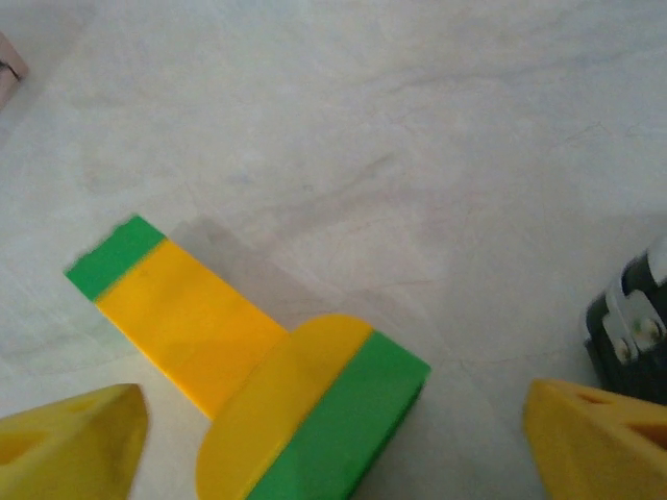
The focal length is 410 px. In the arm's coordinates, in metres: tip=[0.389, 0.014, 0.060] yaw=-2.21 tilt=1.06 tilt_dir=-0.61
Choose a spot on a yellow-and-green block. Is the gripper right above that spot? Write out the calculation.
Yellow-and-green block: at (261, 365)
Spot straight below the gripper: (338, 420)
Gap right in the image: about -0.021 m
Gap up in the image: about 0.014 m
Image right, in the arm's axes = (cos(yaw), sin(yaw)) = (cos(-2.21), sin(-2.21)) = (-0.597, -0.803)
Image up, in the arm's axes = (-sin(yaw), cos(yaw)) = (0.803, -0.597)
Move = gap right * image right + gap up * image up = -0.021 * (-0.597, -0.803) + 0.014 * (0.803, -0.597) = (0.024, 0.009) m
New position = tip + move = (0.389, 0.014) + (0.024, 0.009) = (0.413, 0.023) m
Length of the move = sqrt(0.024^2 + 0.009^2) = 0.026 m
Lined up (within 0.02 m)? 0.026 >= 0.02, so no
